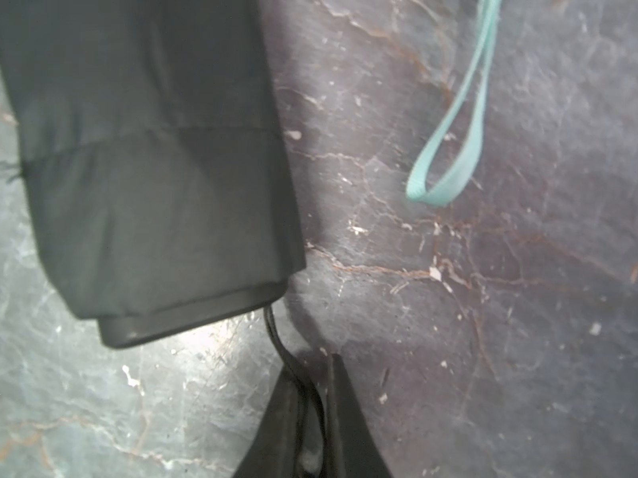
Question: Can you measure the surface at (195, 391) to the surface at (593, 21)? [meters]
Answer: Approximately 0.201 meters

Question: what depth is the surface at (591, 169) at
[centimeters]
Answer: Approximately 10.6 centimeters

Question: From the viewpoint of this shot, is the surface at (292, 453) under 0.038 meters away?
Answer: No

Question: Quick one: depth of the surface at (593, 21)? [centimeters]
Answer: Approximately 10.6 centimeters

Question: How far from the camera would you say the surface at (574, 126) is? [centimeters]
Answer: Approximately 10.6 centimeters

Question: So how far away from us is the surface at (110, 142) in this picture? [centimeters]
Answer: Approximately 5.9 centimeters

